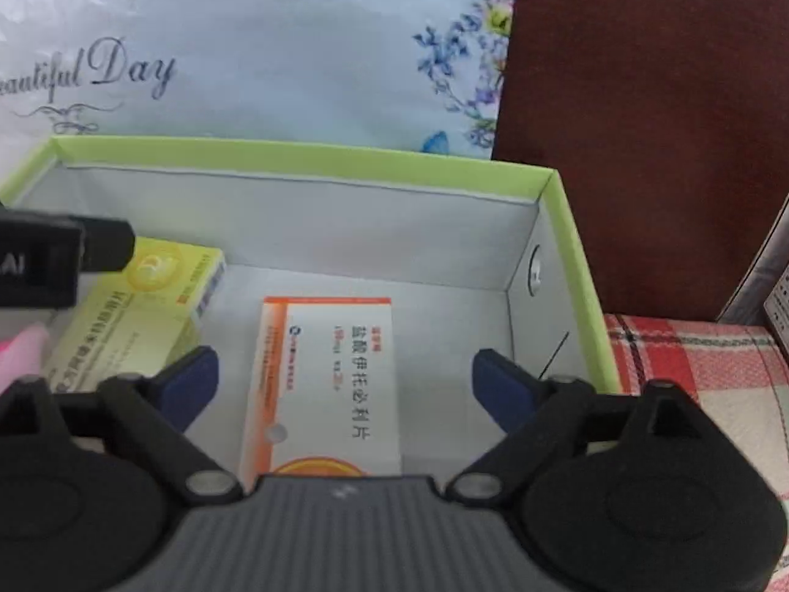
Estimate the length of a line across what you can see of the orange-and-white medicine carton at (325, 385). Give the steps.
Actual size ≈ 6.4 cm
Edges: (251, 390), (395, 382)
Apparent size = √((395 - 251)² + (390 - 382)²) = 144 px
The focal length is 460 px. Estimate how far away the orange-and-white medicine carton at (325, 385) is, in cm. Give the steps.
Distance = focal length · actual size / apparent size = 460 · 6.4 / 144 = 20.4 cm
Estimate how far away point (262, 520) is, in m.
0.05
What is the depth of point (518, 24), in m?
0.17
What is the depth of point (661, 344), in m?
0.22
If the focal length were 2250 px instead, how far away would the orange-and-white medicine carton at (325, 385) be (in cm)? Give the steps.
Distance = focal length · actual size / apparent size = 2250 · 6.4 / 144 = 100.0 cm
